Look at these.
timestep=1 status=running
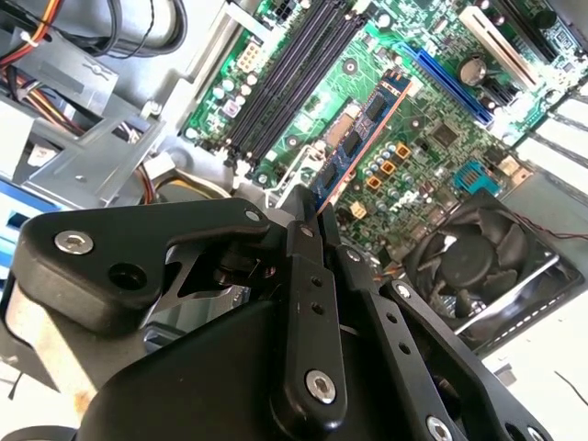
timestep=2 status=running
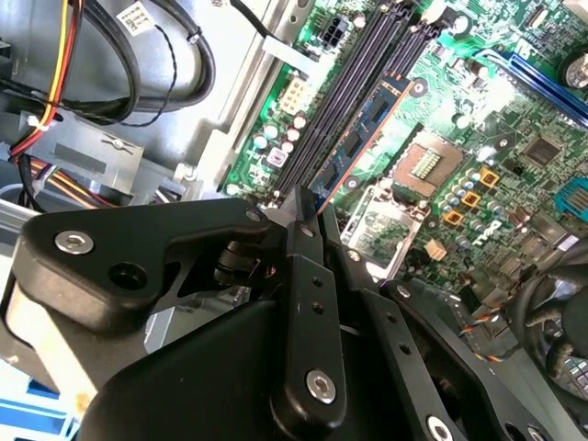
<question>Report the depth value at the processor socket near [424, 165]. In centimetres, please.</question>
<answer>25.5 cm</answer>
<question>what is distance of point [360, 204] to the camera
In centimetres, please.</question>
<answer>26.1 cm</answer>
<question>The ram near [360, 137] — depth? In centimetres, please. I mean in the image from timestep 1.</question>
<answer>14.8 cm</answer>
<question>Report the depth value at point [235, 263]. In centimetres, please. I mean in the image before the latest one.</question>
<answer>10.8 cm</answer>
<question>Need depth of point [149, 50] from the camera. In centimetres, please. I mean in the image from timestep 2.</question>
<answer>22.2 cm</answer>
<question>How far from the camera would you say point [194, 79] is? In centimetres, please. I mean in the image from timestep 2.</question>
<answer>23.3 cm</answer>
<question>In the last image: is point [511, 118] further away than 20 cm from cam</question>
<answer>yes</answer>
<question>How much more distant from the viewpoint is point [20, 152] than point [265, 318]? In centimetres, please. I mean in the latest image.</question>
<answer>10.8 cm</answer>
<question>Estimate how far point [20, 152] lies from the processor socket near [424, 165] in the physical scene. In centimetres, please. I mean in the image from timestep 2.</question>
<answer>24.5 cm</answer>
